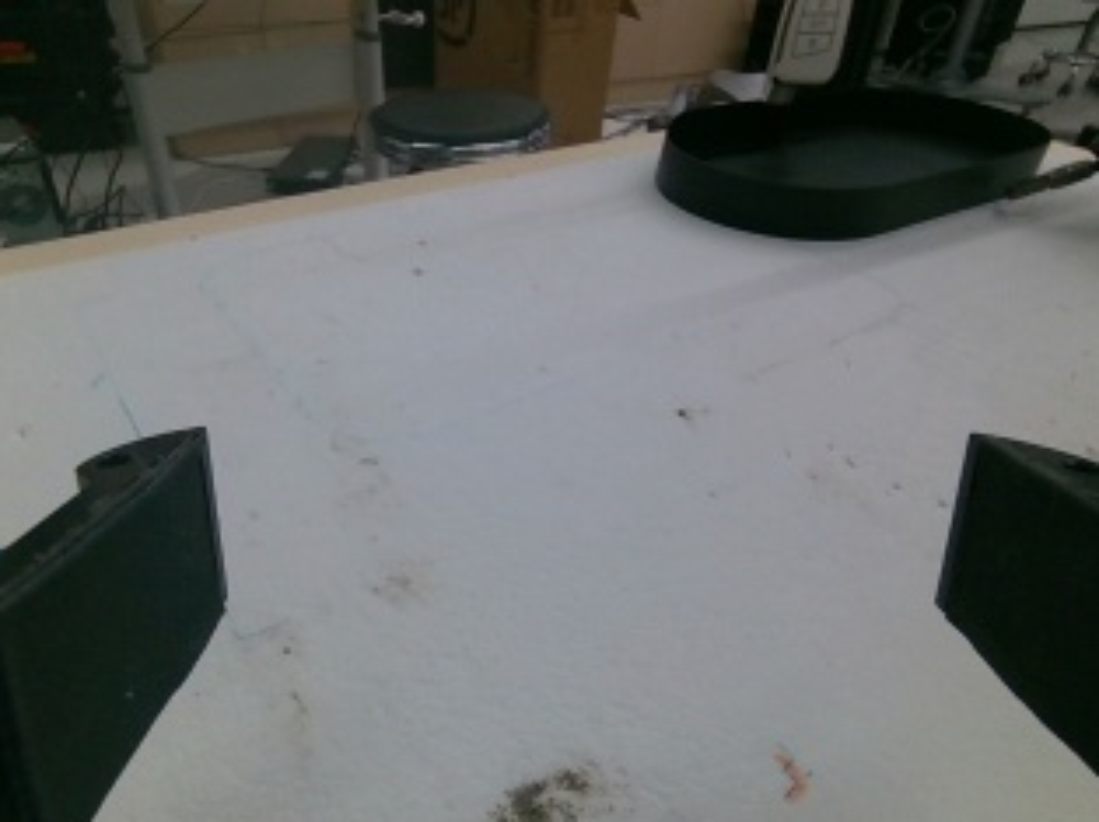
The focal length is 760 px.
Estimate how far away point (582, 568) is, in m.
0.221
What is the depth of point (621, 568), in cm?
22.1
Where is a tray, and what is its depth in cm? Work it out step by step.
Location: (845, 166)
Edges: (659, 166), (1037, 166)
Span in pixels = 1037 - 659 = 378 px
Real span ≈ 24.4 cm
Distance from the camera = focal length × real span / span in pixels = 760 × 24.4 / 378 = 49.1 cm
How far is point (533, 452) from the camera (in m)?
0.265
